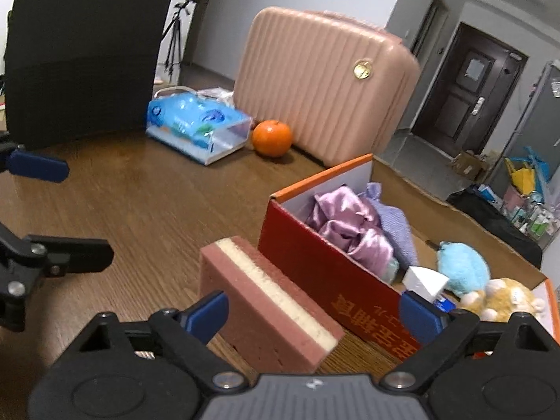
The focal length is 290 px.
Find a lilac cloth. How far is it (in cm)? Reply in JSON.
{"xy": [342, 217], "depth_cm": 23.1}
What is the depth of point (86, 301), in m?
0.17
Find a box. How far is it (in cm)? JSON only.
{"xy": [361, 302], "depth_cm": 21.9}
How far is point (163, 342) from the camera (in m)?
0.07
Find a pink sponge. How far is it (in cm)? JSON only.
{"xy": [276, 327], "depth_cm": 15.0}
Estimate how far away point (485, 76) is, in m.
3.41
